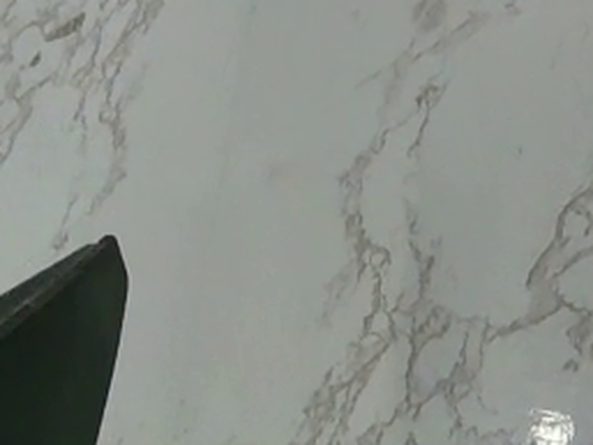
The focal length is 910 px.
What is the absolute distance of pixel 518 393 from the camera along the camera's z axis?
251mm

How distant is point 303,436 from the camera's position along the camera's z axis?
290mm

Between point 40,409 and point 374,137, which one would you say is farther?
point 374,137

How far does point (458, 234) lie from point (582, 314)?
0.154 feet

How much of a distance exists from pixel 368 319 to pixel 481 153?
63mm

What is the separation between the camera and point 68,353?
12.9 centimetres

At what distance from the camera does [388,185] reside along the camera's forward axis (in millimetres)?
294

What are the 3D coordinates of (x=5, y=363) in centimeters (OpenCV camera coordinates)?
(-3.3, 1.6, 10.8)

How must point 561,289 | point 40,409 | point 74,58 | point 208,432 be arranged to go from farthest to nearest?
1. point 74,58
2. point 208,432
3. point 561,289
4. point 40,409

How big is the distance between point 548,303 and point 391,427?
61 mm

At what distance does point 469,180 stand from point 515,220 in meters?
0.02

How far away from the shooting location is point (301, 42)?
33.2 centimetres

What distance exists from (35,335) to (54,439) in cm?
1.6

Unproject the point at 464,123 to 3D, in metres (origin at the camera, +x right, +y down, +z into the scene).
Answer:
(0.054, -0.032, 0.282)

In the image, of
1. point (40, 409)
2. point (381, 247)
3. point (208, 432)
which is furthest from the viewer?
point (208, 432)

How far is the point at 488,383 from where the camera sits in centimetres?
25.7

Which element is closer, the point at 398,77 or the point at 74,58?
the point at 398,77

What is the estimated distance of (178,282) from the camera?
13.30 inches

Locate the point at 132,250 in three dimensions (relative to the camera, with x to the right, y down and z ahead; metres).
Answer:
(-0.062, 0.010, 0.356)

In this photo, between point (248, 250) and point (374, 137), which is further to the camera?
point (248, 250)

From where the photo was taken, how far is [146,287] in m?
0.35

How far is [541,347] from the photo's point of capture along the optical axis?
0.822ft

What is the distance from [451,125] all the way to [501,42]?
0.03 m
